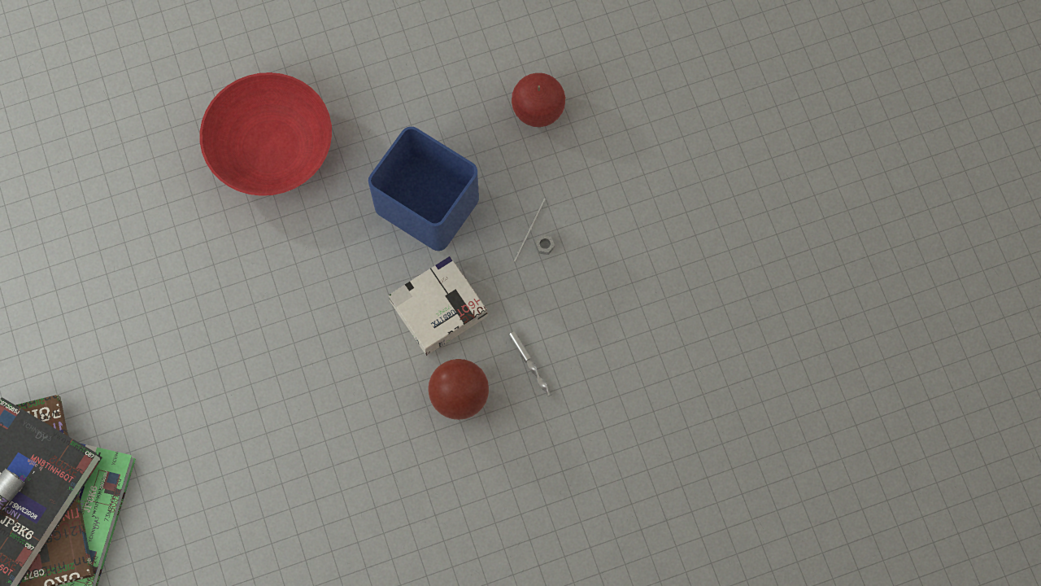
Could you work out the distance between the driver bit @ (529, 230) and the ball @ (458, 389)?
Straight line: 0.22m.

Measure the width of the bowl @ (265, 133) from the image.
Looks like 0.15m.

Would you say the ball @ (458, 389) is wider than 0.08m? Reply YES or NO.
NO

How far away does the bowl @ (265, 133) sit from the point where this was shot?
Depth: 1.88m.

